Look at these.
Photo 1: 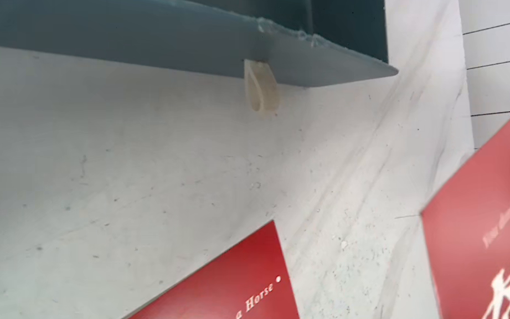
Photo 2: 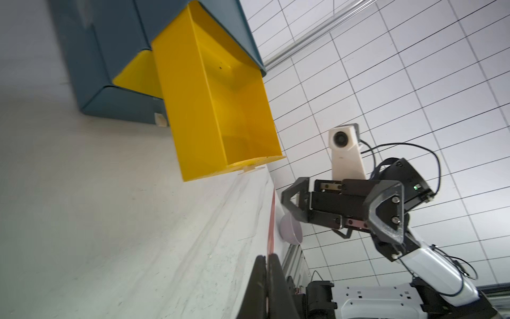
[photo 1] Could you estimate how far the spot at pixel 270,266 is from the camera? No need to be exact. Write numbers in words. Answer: Two hundred twenty-eight millimetres
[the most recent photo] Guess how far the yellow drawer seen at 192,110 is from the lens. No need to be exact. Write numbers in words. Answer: One hundred seventy-five millimetres
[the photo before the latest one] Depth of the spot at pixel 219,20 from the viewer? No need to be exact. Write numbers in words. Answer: One hundred nineteen millimetres
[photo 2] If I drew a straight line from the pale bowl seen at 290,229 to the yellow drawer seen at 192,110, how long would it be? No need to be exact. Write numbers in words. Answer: Five hundred sixty-two millimetres
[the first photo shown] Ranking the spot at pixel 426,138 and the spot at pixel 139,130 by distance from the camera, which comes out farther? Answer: The spot at pixel 426,138
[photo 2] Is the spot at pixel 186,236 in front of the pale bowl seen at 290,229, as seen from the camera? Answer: Yes
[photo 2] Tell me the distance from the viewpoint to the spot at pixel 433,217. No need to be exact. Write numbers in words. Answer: Six hundred six millimetres
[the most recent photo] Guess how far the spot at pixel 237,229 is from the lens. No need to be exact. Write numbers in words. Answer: Four hundred sixty-five millimetres
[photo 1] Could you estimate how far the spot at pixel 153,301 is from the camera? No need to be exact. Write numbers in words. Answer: One hundred seventy-six millimetres
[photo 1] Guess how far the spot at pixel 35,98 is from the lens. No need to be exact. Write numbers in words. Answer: One hundred forty-nine millimetres
